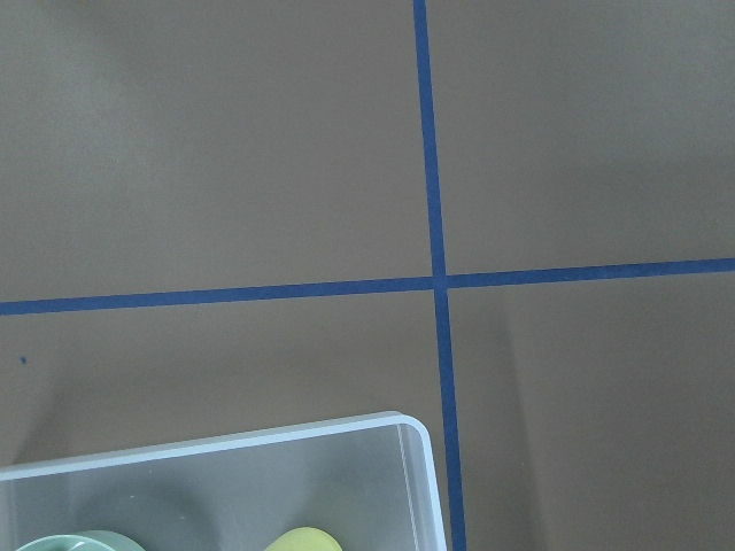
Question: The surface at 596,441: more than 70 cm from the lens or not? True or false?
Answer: False

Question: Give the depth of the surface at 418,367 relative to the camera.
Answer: About 38.7 cm

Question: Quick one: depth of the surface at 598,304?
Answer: About 38.7 cm

